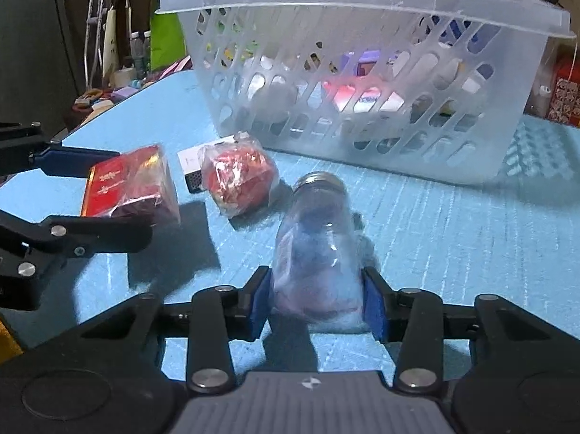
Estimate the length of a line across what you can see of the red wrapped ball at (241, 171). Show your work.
True span ≈ 4.1 cm
Opposite edges: (207, 191), (268, 156)
Span in the image = √((268 - 207)² + (191 - 156)²) = 70 px
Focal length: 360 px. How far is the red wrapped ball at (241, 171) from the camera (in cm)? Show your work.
Depth = focal length × true span / span in the image = 360 × 4.1 / 70 = 21.1 cm
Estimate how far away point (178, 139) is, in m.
0.295
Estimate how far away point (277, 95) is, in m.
0.233
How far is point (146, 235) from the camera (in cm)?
15.2
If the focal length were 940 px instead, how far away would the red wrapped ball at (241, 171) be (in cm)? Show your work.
Depth = focal length × true span / span in the image = 940 × 4.1 / 70 = 55.1 cm
